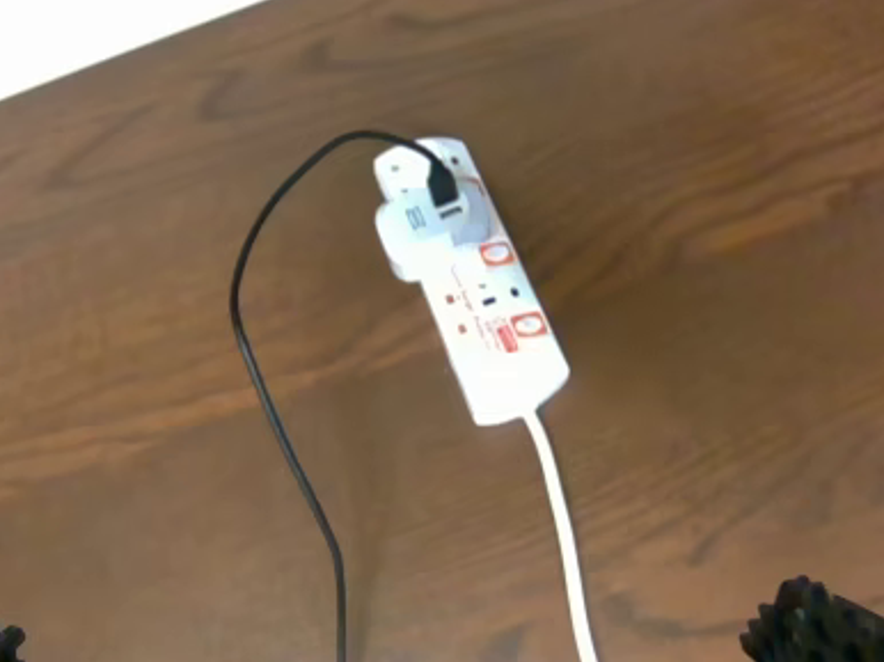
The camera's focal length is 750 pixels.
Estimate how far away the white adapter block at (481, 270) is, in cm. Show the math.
Real size ≈ 6.6 cm
Endpoints: (427, 297), (516, 254)
Size in the image = sqrt((516 - 427)^2 + (297 - 254)^2) = 99 px
Depth = focal length * real size / size in the image = 750 * 6.6 / 99 = 50.0 cm
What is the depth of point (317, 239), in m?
0.538
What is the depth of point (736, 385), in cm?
45.6
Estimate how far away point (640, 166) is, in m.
0.518
